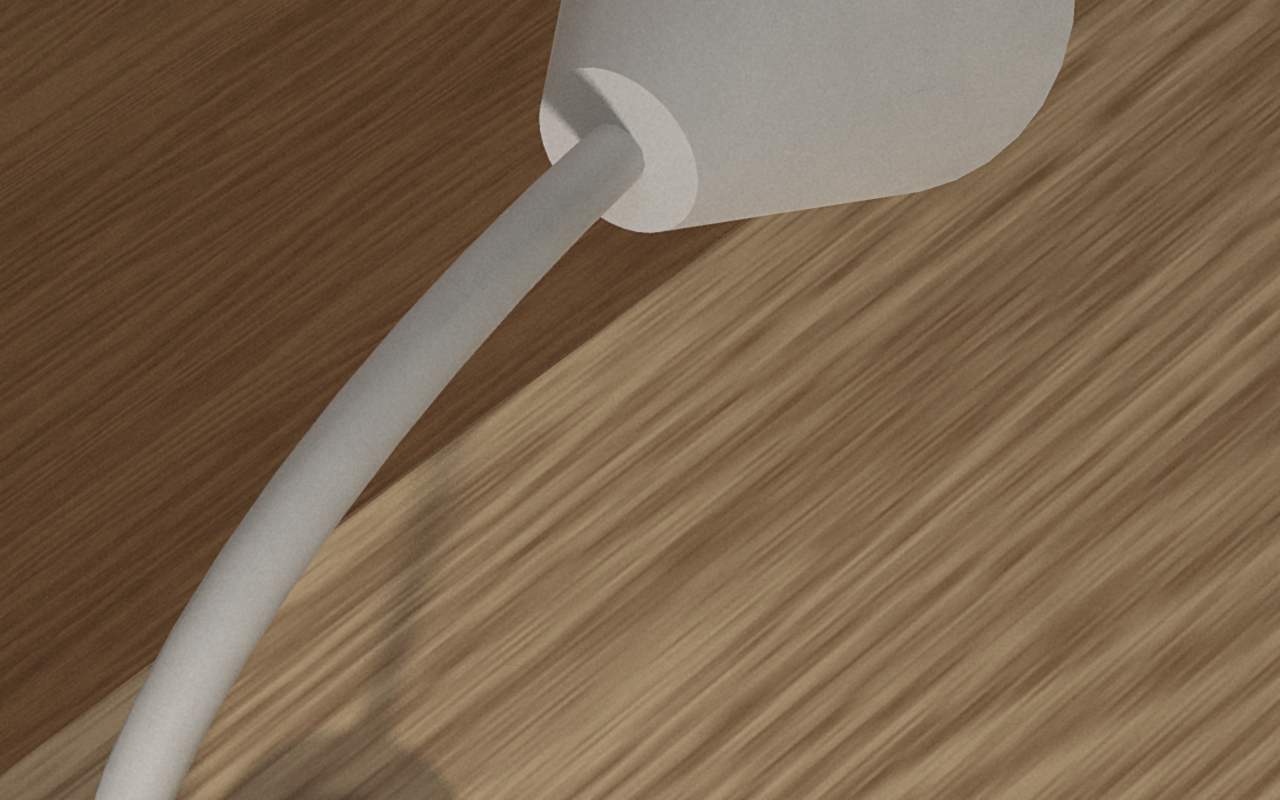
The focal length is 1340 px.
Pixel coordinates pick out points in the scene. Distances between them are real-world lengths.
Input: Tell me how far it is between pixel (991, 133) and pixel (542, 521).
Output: 37.5 cm
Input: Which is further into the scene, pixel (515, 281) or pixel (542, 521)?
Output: pixel (542, 521)
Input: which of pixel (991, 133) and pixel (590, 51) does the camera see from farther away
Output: pixel (991, 133)
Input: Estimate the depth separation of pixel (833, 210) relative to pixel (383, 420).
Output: 45.7 cm
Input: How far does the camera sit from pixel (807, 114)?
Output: 28.1 cm
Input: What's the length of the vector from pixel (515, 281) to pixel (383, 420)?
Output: 3.8 cm
